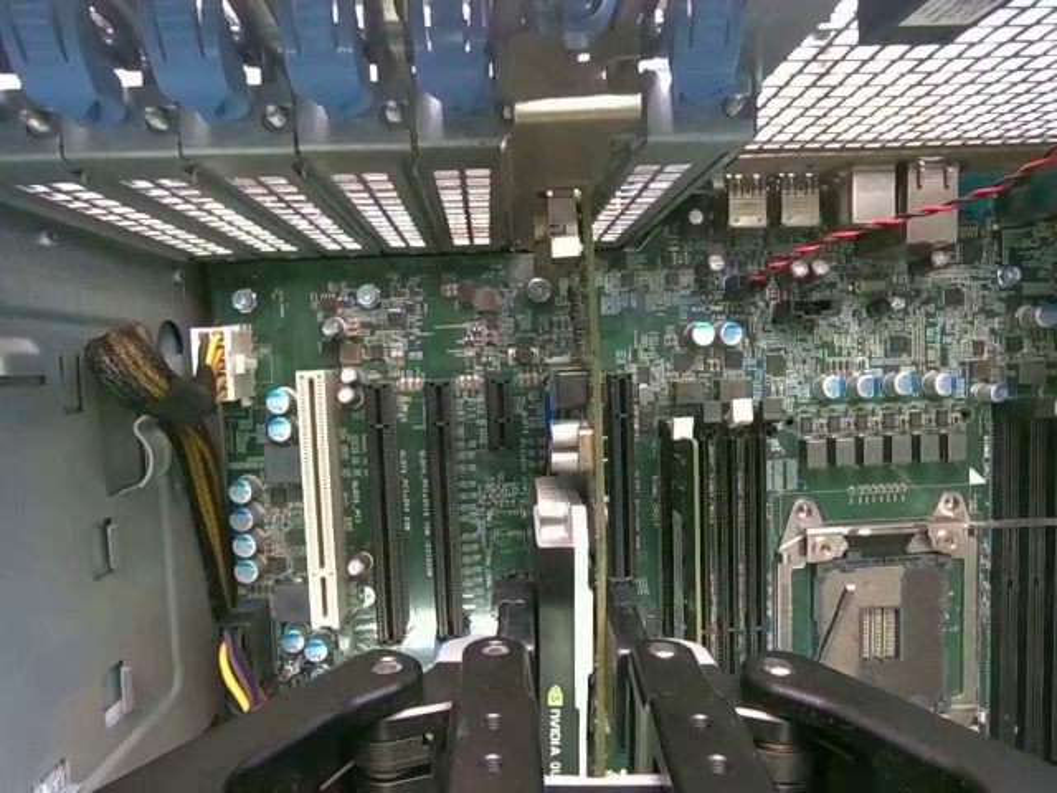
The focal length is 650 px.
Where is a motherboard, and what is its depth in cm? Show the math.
Pixel: (798, 428)
Endpoints: (223, 421), (995, 464)
Span in pixels = √((995 - 223)² + (464 - 421)²) = 773 px
True span ≈ 27.9 cm
Depth = focal length · true span / span in pixels = 650 · 27.9 / 773 = 23.5 cm
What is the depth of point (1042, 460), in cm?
23.5
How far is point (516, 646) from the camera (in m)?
0.113
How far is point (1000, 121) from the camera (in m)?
0.174
